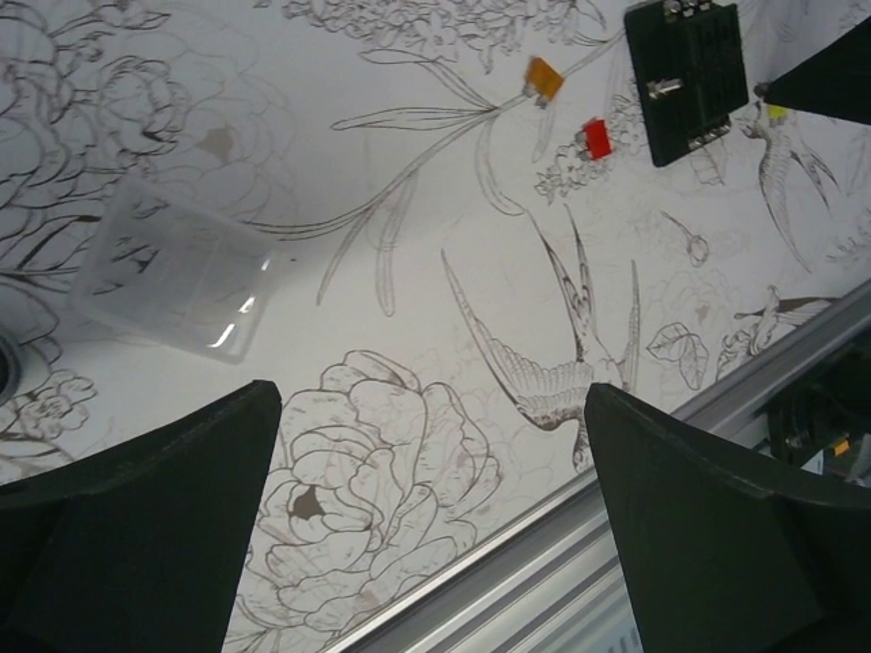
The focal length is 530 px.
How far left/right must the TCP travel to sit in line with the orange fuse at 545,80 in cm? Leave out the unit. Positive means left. -6.0
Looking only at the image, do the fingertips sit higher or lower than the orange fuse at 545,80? Lower
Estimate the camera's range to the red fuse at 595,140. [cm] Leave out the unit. 28.4
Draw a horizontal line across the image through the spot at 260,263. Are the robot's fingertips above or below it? Below
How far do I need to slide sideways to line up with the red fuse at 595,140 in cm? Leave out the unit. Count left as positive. -9.1
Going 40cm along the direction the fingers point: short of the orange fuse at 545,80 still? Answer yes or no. No
